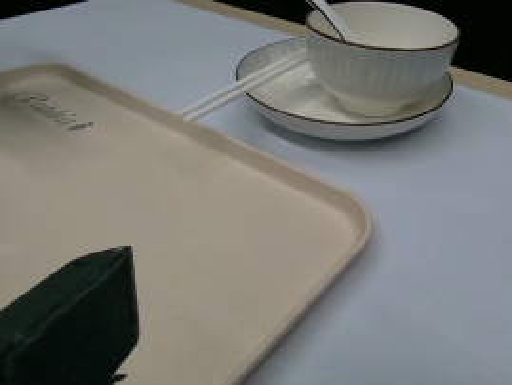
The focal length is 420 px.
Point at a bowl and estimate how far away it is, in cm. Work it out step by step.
Pixel: (379, 71)
Edges: (309, 59), (452, 59)
Size in the image = 452 - 309 = 143 px
Actual size ≈ 10.3 cm
Distance from the camera = focal length × actual size / size in the image = 420 × 10.3 / 143 = 30.3 cm
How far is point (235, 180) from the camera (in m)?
0.281
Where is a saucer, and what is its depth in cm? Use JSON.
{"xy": [292, 100], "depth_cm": 35.7}
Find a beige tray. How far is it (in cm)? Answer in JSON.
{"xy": [52, 172], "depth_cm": 28.6}
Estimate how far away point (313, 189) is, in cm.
26.7
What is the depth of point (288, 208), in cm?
26.0
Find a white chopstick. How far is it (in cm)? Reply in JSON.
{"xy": [275, 69], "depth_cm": 34.1}
